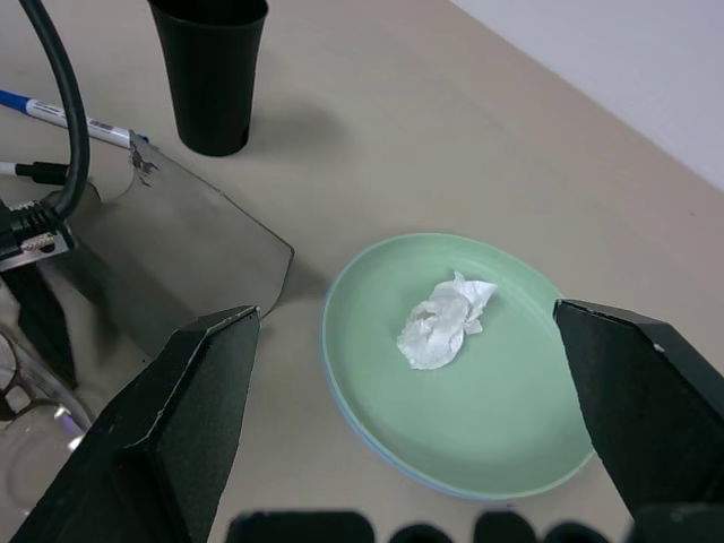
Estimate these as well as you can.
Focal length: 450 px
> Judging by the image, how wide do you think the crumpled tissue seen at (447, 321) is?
3.6 cm
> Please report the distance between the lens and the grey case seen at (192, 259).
30.5 cm
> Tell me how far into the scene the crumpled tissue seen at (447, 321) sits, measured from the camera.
30.6 cm
